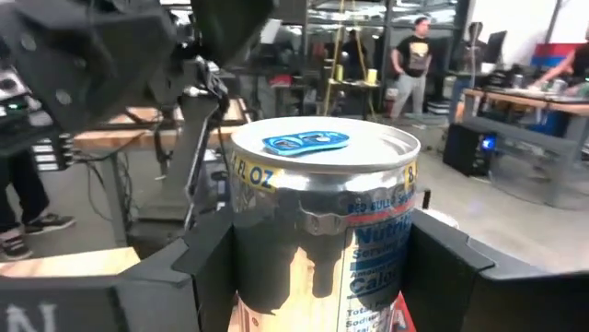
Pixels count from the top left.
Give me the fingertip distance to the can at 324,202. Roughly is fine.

Approx. 5 centimeters

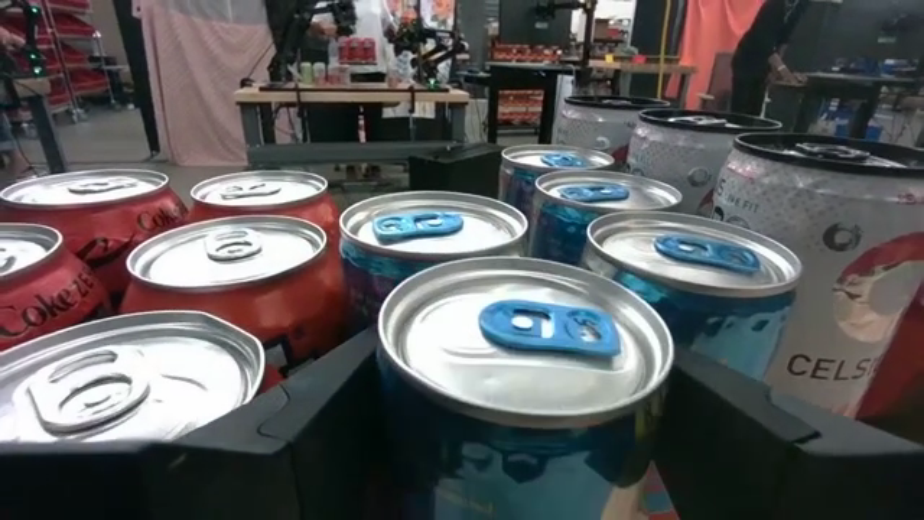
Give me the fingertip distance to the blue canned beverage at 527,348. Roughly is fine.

Approx. 3 centimeters

